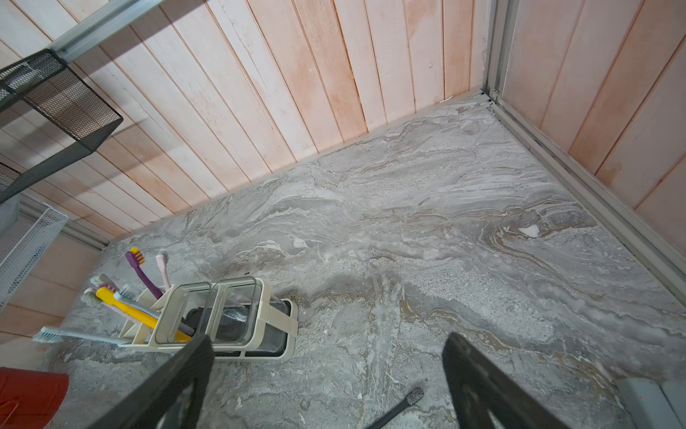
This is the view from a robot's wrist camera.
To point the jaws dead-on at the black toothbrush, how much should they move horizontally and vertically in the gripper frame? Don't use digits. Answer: four inches right and eight inches down
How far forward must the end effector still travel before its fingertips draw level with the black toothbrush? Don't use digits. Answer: four inches
